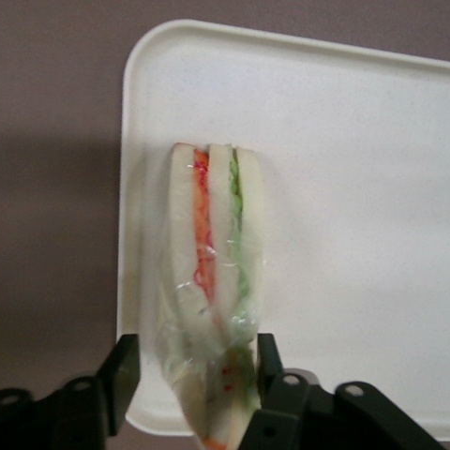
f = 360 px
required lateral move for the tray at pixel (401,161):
right
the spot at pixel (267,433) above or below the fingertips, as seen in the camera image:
below
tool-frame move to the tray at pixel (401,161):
right by 11.3 cm, up by 8.3 cm and forward by 8.2 cm
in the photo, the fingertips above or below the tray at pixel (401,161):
below
